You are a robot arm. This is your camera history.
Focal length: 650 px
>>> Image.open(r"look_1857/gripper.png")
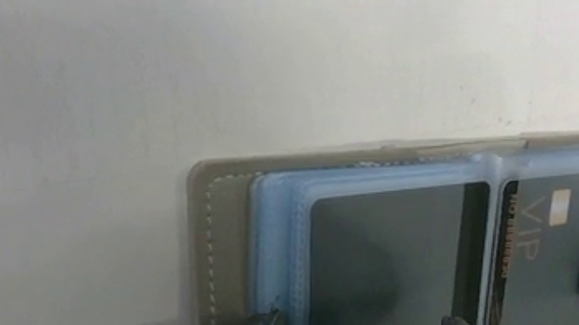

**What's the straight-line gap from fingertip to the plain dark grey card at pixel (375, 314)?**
roughly 0.013 metres

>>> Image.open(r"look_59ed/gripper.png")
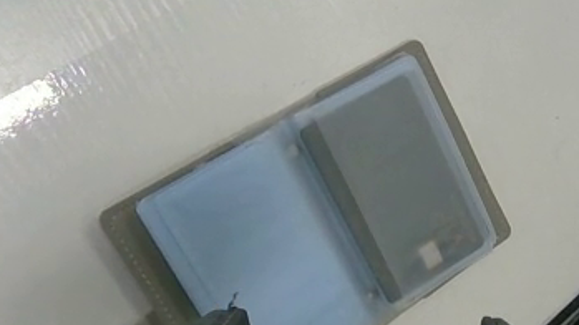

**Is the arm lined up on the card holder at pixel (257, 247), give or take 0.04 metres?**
no

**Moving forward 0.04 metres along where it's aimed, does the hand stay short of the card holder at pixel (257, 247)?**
yes

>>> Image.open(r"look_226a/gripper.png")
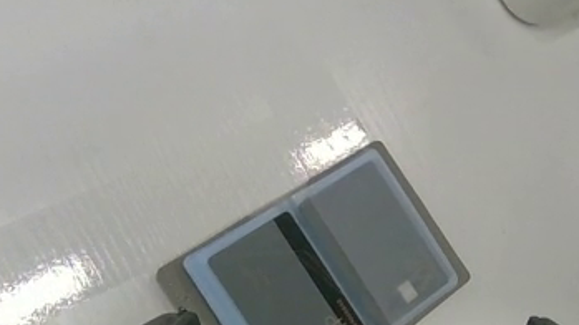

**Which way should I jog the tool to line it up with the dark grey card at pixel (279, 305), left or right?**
left

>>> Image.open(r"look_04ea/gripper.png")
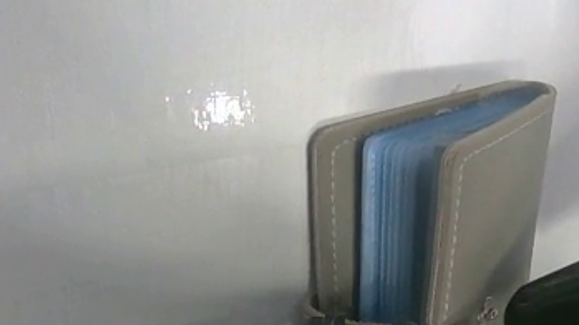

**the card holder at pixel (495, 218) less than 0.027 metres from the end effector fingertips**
no

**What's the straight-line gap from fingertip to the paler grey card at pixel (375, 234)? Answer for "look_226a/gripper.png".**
roughly 0.224 metres

